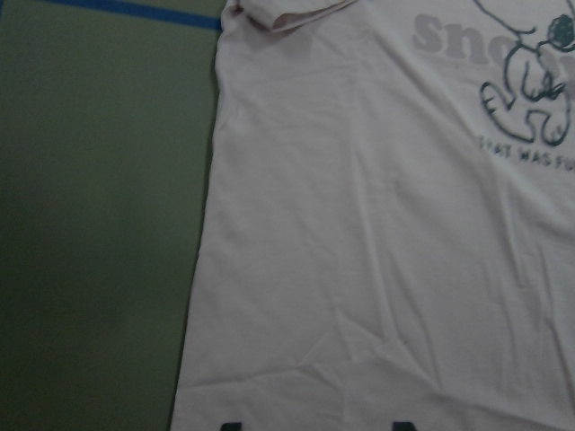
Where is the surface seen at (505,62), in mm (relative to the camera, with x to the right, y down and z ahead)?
(175, -125, 336)

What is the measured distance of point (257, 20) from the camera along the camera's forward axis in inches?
11.42

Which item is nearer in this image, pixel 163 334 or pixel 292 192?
pixel 163 334

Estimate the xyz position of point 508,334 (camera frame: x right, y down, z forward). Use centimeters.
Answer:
(15.8, 8.4, 29.9)

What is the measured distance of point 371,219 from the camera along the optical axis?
0.288m

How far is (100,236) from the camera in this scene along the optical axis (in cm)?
25.0

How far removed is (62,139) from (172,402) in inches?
6.76

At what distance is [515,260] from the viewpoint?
1.006 feet

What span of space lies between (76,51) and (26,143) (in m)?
0.065

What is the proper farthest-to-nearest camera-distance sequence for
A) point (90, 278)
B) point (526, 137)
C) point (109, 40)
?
1. point (526, 137)
2. point (109, 40)
3. point (90, 278)

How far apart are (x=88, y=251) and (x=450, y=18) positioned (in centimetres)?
31.1

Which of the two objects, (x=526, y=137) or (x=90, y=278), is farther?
(x=526, y=137)

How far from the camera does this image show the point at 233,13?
0.946ft

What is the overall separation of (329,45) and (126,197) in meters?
0.179

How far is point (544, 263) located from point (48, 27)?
37.6 cm

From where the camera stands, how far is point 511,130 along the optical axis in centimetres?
32.7

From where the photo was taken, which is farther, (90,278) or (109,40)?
(109,40)

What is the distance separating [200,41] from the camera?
28.0 cm

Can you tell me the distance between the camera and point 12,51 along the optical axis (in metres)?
0.253

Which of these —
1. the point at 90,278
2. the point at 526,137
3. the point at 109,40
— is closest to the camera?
the point at 90,278

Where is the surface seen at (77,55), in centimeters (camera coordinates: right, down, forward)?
(-13.1, -10.2, 26.0)

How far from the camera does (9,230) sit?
0.795 ft

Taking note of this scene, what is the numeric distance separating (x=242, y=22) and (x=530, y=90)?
234mm
